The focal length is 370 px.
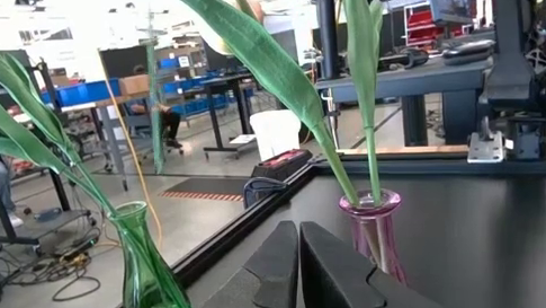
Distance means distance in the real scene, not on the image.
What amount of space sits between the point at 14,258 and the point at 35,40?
374.2cm

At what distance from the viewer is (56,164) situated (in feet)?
0.992

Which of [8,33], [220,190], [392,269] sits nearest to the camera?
[392,269]

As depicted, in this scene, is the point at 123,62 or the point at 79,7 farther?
the point at 79,7

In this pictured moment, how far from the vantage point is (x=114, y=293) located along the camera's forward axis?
1.980m

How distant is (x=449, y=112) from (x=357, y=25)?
88.3 cm

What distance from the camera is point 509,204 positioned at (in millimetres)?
475

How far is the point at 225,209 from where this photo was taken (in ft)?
9.202

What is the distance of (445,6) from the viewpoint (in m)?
0.968

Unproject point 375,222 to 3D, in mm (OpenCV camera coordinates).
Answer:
(58, 39, 207)

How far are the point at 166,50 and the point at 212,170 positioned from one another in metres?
2.461

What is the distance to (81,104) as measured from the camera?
3.548 metres

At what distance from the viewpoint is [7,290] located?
222.2 cm

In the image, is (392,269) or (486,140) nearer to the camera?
(392,269)

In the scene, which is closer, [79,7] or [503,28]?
[503,28]

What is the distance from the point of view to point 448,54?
0.922 m

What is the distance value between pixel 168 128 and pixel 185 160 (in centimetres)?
48.0

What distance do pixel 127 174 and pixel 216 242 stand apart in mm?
3918

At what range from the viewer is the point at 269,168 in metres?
2.363

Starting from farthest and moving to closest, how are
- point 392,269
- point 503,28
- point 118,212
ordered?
point 503,28 > point 118,212 > point 392,269

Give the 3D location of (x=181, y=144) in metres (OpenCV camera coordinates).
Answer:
(-1.309, -0.124, 5.216)

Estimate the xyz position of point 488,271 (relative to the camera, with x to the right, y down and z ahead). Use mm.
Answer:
(211, 115, 354)

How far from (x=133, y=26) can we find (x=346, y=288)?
5.866 m
